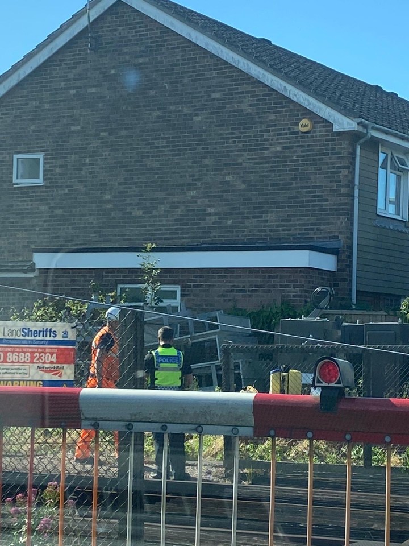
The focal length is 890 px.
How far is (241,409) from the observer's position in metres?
4.12

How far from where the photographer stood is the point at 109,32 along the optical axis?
65.3 ft

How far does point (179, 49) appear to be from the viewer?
18984mm

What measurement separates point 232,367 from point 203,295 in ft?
23.0

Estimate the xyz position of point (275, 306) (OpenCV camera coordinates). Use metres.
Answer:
(1.30, 0.61, 16.31)

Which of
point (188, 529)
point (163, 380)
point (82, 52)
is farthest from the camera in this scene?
point (82, 52)

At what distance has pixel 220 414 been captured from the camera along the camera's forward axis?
163 inches

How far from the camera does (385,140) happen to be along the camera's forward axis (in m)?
17.6

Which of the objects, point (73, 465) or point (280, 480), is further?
point (280, 480)

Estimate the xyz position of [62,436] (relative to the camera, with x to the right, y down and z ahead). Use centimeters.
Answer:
(-70, 81, 443)

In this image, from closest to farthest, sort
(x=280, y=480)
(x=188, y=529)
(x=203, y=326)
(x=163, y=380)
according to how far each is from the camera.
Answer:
(x=188, y=529)
(x=280, y=480)
(x=163, y=380)
(x=203, y=326)

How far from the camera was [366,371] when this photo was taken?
33.5ft

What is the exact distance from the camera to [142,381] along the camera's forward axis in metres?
5.95

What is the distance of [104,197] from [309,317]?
6780 millimetres

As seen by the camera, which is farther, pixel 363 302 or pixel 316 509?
pixel 363 302

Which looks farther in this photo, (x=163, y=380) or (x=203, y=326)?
(x=203, y=326)

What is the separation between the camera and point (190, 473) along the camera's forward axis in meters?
9.22

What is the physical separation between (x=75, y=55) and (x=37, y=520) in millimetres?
16821

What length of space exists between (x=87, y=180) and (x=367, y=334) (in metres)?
9.69

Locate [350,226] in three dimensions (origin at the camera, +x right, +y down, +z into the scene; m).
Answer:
(2.78, -0.90, 17.02)

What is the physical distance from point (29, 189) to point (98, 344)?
12.7 m

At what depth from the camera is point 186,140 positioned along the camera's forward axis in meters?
18.8

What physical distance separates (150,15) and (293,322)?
9.16 m
